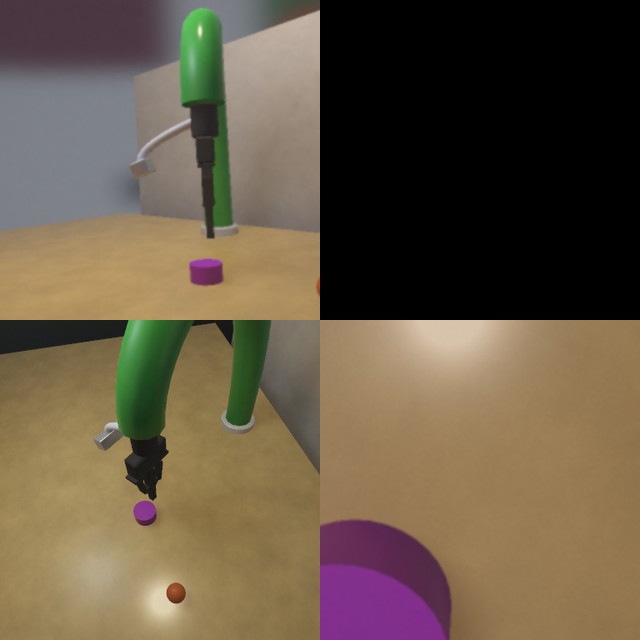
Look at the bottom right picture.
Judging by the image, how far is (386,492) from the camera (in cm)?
16.5

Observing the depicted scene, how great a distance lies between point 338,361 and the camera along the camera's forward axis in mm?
154

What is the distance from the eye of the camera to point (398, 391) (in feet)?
0.514

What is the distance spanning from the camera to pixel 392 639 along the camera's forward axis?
149 millimetres

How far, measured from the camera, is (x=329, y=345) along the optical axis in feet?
0.502
